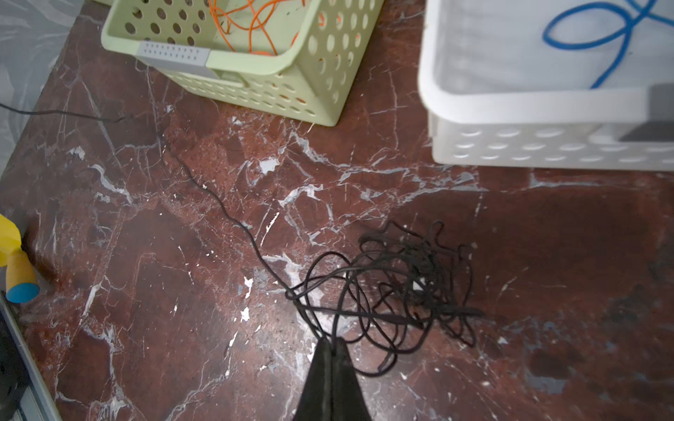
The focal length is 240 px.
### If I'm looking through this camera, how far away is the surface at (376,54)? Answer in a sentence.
The distance from the camera to the surface at (376,54) is 20.0 cm.

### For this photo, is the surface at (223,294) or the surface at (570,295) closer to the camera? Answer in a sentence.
Between the surface at (223,294) and the surface at (570,295), the one more in the foreground is the surface at (570,295).

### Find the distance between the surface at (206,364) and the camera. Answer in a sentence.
The depth of the surface at (206,364) is 20.7 cm.

